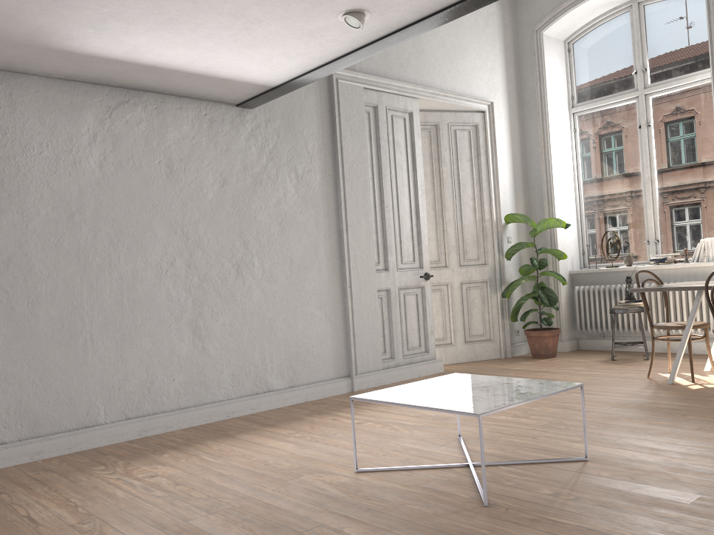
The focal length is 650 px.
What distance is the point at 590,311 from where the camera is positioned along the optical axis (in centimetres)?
749

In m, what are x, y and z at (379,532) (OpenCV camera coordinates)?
(0.09, 1.04, 2.57)

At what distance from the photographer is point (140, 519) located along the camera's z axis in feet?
9.51

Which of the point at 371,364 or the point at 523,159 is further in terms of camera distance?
the point at 523,159

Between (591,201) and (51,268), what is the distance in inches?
237

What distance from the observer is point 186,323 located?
16.0ft

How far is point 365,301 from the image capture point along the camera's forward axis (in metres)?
6.07

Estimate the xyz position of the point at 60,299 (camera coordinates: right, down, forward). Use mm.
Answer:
(-1941, 213, 4296)

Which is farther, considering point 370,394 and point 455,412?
point 370,394

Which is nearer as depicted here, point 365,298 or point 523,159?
point 365,298

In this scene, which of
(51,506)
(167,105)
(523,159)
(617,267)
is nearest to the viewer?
(51,506)

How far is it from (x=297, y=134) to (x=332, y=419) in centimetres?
245

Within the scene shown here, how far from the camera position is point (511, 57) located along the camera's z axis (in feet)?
25.7

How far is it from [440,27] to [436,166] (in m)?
1.46

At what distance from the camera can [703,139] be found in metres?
6.86

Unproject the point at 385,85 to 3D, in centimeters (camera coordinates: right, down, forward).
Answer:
(28, -177, 640)

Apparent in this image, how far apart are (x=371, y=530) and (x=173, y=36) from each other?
9.41ft

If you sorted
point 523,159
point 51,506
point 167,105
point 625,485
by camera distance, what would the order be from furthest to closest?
point 523,159, point 167,105, point 51,506, point 625,485

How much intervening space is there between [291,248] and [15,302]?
2.17 metres

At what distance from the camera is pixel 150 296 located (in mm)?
4702

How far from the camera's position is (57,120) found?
14.3ft

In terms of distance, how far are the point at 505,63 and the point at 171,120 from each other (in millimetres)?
4448

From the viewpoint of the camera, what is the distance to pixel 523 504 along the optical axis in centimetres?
276
